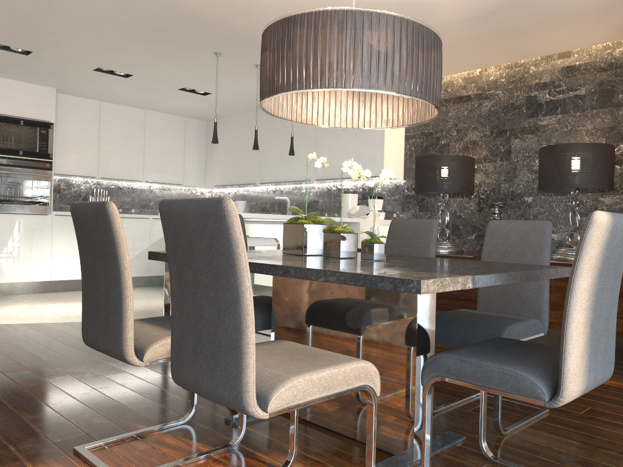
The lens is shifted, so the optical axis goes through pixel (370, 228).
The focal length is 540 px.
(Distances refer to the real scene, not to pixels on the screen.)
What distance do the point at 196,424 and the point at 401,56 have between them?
1.81 meters

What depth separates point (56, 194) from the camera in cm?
708

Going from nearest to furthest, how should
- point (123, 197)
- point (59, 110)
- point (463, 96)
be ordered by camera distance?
point (463, 96) → point (59, 110) → point (123, 197)

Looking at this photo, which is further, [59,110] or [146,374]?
[59,110]

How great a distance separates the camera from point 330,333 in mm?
2348

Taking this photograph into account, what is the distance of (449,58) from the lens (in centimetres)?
496

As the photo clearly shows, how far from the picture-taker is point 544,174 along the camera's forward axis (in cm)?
439

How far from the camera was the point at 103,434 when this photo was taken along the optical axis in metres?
2.25

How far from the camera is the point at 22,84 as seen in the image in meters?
6.26

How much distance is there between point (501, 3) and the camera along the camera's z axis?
3757 millimetres

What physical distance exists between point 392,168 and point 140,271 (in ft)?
12.7

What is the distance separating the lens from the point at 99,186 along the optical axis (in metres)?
7.48

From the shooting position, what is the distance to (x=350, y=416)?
2.25 meters

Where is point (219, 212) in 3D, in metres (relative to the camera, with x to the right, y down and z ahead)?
(-0.37, -0.04, 1.33)

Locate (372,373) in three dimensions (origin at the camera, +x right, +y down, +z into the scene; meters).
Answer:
(0.01, 0.46, 1.68)

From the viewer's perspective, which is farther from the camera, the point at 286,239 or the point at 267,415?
the point at 286,239

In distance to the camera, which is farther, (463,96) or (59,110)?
(59,110)

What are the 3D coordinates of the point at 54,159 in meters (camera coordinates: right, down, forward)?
(-3.98, -0.87, 6.75)

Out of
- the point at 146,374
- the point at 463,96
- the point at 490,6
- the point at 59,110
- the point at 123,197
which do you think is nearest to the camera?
the point at 146,374

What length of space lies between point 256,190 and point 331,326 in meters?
5.89

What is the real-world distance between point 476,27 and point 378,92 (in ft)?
8.41

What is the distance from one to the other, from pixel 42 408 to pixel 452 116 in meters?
4.48

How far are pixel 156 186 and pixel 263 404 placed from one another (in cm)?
739
